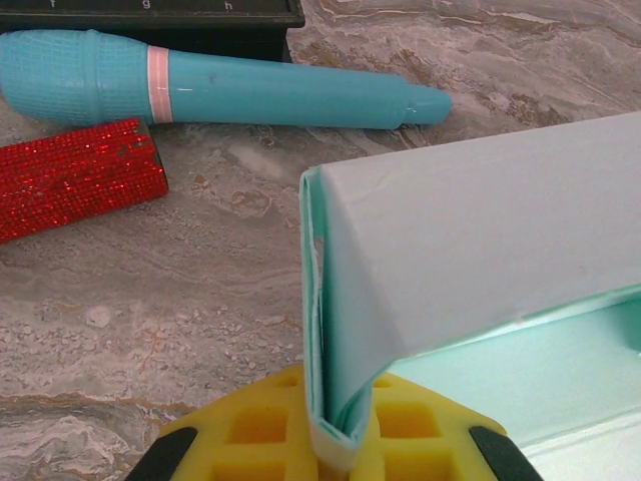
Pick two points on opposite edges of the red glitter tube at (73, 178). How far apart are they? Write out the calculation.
Real span ≈ 3.8 cm
Edges: (61, 134), (85, 218)
Span in pixels = √((85 - 61)² + (218 - 134)²) = 87 px
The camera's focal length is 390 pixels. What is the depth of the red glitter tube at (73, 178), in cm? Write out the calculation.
Distance from the camera = focal length × real span / span in pixels = 390 × 3.8 / 87 = 17.0 cm
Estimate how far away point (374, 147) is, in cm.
25.0
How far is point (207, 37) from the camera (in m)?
0.203
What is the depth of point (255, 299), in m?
0.207
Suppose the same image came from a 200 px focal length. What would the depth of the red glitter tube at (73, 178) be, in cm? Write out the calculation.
Distance from the camera = focal length × real span / span in pixels = 200 × 3.8 / 87 = 8.7 cm
